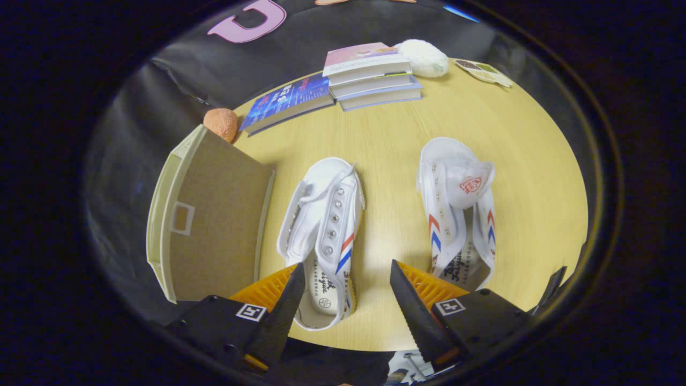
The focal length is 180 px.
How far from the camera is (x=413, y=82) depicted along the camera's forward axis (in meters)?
0.26

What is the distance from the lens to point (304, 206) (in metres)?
0.21

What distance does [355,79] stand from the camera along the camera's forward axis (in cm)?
25.4

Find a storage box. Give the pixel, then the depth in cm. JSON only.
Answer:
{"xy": [214, 214], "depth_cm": 19.1}

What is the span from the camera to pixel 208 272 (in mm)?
164

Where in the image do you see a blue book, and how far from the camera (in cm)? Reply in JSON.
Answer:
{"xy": [286, 102], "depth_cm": 34.5}

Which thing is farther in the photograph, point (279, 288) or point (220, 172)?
point (220, 172)

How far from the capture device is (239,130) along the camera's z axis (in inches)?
14.56

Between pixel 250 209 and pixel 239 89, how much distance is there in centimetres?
73.6

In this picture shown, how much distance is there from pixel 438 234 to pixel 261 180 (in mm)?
289

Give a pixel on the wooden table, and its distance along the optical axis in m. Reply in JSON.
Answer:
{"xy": [386, 161], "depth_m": 0.258}

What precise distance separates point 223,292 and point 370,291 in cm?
22.4

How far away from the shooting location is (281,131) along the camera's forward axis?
36.5cm

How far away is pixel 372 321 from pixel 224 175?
0.32m

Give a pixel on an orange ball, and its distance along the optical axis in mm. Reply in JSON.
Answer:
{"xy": [221, 123], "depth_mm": 368}

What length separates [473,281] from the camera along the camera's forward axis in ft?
0.48

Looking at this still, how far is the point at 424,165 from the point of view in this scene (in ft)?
0.60

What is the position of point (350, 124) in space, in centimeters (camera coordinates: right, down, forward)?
(0.5, -16.4, 30.4)

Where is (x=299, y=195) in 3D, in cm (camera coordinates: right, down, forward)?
(-6.1, -0.7, 21.6)

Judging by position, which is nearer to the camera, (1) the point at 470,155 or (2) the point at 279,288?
(2) the point at 279,288

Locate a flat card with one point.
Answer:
(484, 72)

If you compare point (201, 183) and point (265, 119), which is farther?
point (265, 119)
